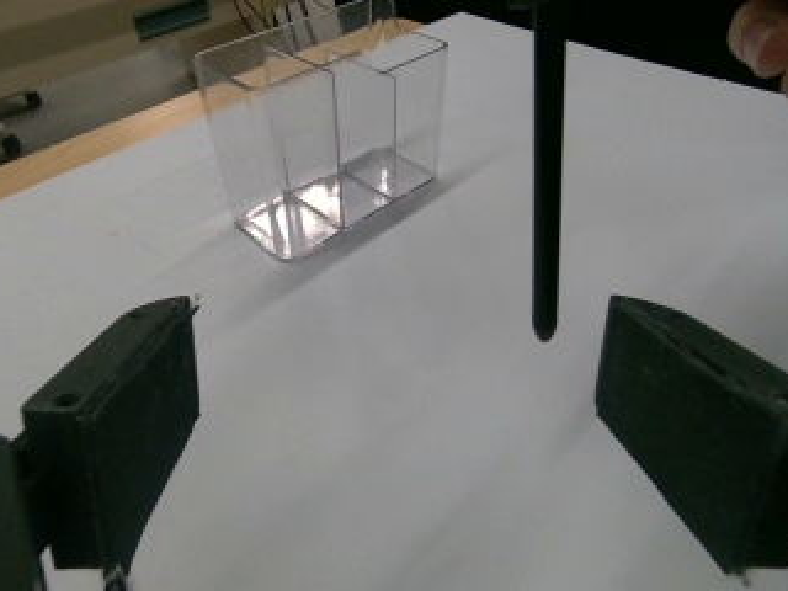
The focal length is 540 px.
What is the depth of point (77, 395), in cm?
6.9
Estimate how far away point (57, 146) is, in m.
0.46
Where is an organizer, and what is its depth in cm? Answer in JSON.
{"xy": [323, 126], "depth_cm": 26.4}
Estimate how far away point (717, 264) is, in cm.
27.9
